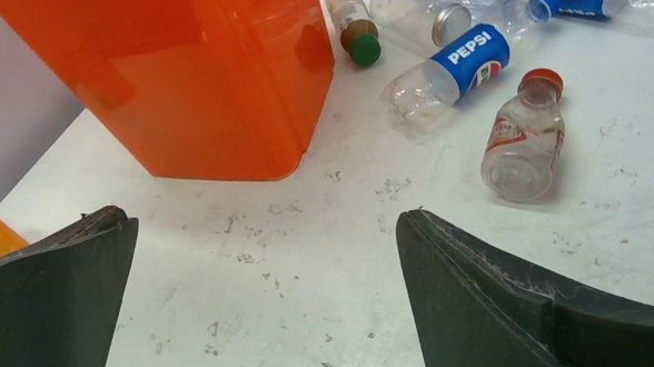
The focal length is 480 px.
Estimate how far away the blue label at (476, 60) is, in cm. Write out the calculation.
Actual size ≈ 5.7 cm
Endpoints: (459, 36), (489, 78)
Apparent size = √((489 - 459)² + (78 - 36)²) = 52 px
Depth = focal length · actual size / apparent size = 480 · 5.7 / 52 = 52.6 cm
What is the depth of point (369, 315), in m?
0.424
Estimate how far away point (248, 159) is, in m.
0.555
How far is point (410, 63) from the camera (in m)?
0.624
